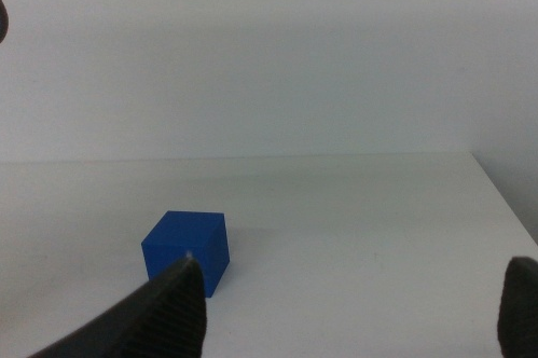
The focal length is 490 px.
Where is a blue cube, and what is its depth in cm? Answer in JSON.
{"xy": [188, 247], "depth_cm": 37.9}
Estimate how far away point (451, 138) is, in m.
0.664
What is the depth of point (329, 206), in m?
0.535
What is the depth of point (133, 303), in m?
0.092
